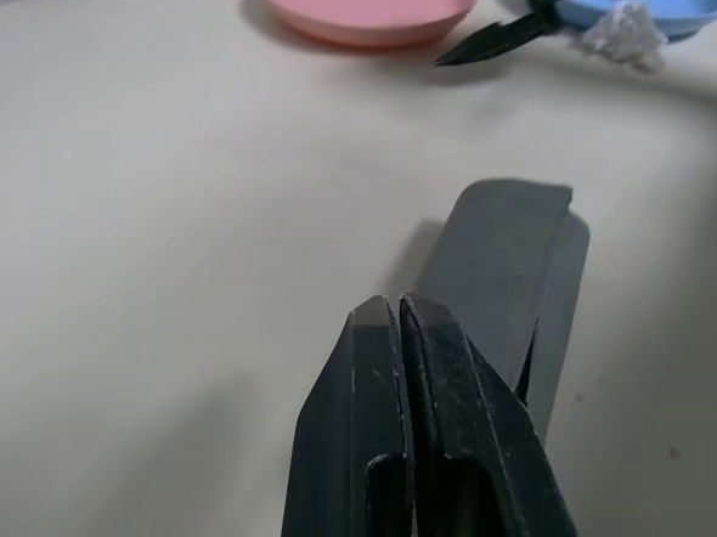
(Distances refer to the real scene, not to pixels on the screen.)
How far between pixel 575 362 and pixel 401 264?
3.32 inches

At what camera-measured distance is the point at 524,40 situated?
0.336 meters

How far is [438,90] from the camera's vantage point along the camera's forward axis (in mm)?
322

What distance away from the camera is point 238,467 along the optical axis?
15.8 cm

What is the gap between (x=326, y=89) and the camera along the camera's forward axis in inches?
12.54

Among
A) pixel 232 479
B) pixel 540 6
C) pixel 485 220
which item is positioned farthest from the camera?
pixel 540 6

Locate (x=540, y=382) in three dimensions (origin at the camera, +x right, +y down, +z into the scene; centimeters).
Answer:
(6.2, 3.9, 16.4)

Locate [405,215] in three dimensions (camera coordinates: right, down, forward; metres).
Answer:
(0.024, -0.027, 0.244)

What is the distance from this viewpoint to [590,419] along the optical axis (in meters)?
0.176

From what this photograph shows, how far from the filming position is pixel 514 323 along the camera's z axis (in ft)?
0.516

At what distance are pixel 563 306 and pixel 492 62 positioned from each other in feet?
0.772

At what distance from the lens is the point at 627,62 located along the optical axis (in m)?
0.368

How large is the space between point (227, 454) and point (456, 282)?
100 mm

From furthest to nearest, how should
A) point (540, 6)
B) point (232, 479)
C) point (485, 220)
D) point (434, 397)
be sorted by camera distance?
point (540, 6)
point (485, 220)
point (232, 479)
point (434, 397)

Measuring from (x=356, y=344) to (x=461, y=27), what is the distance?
384mm

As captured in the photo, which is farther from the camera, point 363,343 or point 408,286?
point 408,286

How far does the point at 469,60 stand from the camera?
34.0 cm

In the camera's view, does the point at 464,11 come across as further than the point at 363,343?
Yes

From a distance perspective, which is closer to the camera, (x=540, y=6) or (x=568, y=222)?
(x=568, y=222)

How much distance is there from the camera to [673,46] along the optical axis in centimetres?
39.0

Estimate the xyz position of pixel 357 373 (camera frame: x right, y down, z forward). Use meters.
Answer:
(0.000, 0.015, 0.068)

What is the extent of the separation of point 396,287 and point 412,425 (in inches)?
5.92
